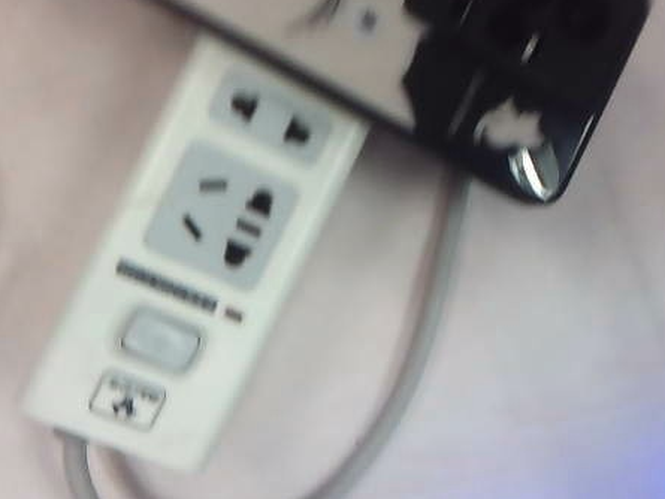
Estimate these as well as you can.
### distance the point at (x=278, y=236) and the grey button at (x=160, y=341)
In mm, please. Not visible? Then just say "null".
around 45 millimeters

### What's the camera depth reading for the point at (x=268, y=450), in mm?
around 239 millimeters

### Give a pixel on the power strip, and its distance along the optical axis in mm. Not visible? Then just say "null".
(x=196, y=277), 197 millimeters

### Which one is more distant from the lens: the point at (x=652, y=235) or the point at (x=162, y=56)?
the point at (x=652, y=235)

